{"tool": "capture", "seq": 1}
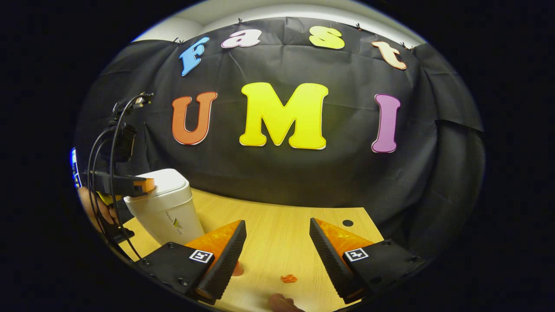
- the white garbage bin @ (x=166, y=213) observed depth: 23 centimetres
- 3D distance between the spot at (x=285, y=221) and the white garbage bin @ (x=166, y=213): 47 centimetres
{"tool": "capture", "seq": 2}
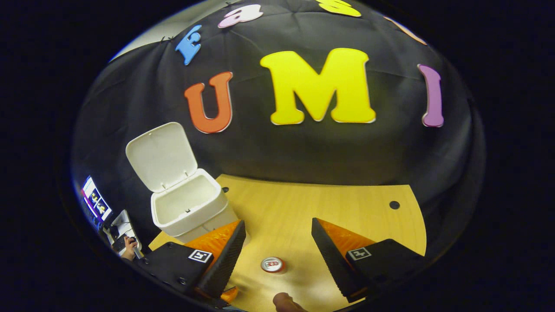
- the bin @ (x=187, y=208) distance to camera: 37 centimetres
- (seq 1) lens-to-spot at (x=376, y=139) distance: 50 centimetres
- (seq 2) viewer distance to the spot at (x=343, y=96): 37 centimetres
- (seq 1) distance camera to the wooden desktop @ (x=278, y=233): 48 centimetres
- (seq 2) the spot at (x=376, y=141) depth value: 40 centimetres
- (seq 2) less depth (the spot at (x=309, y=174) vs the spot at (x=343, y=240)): The spot at (x=343, y=240)
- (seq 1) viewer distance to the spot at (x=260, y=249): 40 centimetres
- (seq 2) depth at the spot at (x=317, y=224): 13 centimetres
